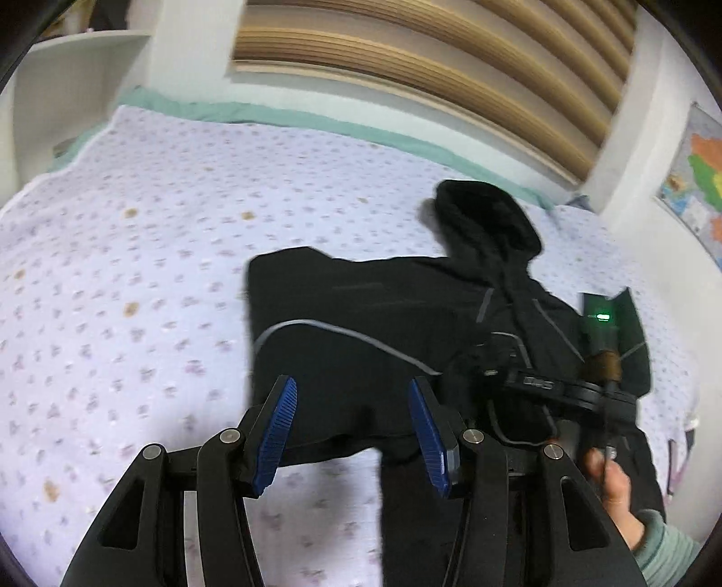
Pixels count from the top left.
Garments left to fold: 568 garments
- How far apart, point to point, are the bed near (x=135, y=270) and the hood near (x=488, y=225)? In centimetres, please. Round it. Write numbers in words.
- Sixty-three centimetres.
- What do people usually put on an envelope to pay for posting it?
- A postage stamp
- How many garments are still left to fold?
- 568 garments
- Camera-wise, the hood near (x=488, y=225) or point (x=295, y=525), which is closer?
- Point (x=295, y=525).
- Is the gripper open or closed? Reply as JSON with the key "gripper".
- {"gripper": "open"}
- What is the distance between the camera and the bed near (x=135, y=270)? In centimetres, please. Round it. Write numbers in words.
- Twenty-six centimetres.
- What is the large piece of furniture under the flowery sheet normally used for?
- Sleeping or resting
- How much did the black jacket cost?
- The photo doesn't show what the jacket cost, so I can't tell.
